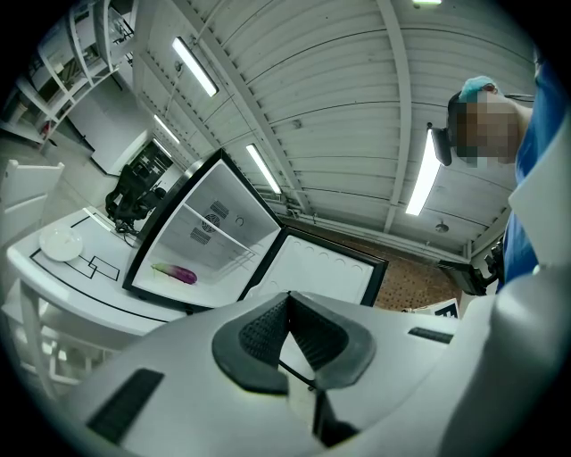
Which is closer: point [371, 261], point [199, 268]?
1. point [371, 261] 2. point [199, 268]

1. point [371, 261]

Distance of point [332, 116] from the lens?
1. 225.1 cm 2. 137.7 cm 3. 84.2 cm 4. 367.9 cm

2. 137.7 cm

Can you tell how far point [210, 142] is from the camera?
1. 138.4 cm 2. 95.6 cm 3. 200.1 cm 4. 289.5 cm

4. 289.5 cm

